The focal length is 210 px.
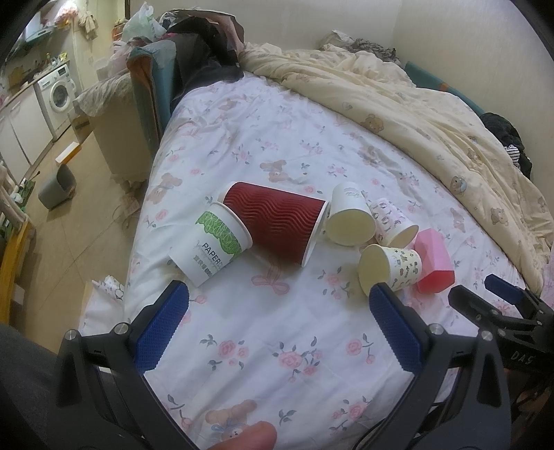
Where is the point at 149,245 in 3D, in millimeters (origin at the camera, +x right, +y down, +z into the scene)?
(-165, 30, 237)

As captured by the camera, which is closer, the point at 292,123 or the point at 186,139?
the point at 186,139

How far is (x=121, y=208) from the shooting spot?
0.837m

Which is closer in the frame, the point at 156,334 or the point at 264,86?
the point at 156,334

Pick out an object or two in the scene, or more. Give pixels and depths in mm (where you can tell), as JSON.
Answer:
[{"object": "grey bin", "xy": [57, 187]}, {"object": "floral bed sheet", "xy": [277, 346], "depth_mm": 204}, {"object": "washing machine", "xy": [57, 93]}, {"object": "cartoon-print cup", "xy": [390, 270], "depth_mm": 217}, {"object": "red ribbed cup", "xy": [277, 222], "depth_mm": 233}, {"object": "green band", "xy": [221, 233]}]

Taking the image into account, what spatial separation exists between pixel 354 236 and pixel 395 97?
745mm

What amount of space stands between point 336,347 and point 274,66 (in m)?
0.888

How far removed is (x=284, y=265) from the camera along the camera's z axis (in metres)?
0.272

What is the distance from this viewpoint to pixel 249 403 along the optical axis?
0.502 feet

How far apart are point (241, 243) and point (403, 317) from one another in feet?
0.616

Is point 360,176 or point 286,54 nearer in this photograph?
point 360,176

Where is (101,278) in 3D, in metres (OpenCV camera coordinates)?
(-0.732, 0.233, 0.632)

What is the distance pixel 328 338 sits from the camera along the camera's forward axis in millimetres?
218

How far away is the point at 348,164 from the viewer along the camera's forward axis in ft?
1.422

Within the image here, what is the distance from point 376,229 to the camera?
291 millimetres

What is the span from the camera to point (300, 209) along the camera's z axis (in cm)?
23.3

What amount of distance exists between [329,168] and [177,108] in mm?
418

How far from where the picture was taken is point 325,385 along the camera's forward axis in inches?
7.01
